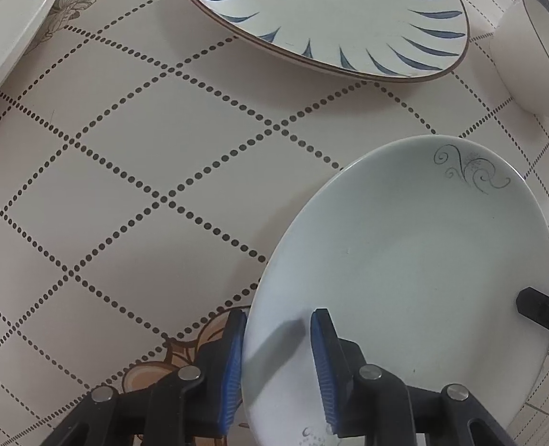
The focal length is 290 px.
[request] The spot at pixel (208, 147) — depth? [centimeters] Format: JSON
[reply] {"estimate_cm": 13.1}
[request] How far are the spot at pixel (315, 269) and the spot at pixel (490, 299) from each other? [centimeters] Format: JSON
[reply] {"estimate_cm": 12.1}
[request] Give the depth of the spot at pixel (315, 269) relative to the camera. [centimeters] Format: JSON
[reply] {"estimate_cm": 11.9}
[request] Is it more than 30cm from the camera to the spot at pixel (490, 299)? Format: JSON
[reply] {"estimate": false}
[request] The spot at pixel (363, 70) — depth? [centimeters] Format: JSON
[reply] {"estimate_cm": 13.7}
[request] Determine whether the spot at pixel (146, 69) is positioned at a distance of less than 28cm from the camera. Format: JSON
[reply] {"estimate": true}
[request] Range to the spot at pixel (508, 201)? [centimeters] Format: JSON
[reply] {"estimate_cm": 12.7}
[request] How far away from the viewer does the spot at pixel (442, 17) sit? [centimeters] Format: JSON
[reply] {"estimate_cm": 14.5}
